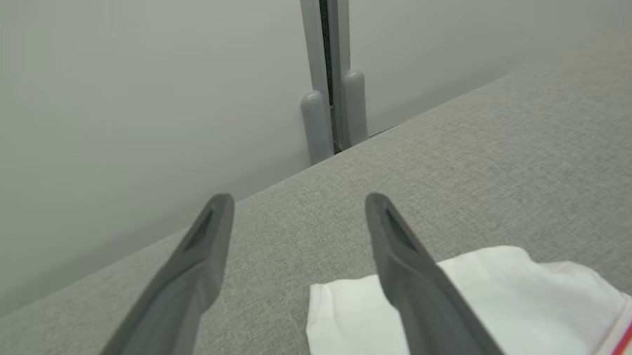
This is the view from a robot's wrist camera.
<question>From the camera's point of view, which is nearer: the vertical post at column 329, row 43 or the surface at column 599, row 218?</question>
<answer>surface at column 599, row 218</answer>
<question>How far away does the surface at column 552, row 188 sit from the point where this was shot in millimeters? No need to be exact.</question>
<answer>230</answer>
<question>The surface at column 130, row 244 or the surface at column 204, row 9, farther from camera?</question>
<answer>surface at column 130, row 244</answer>
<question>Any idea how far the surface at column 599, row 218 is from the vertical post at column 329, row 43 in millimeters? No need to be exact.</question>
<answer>392</answer>
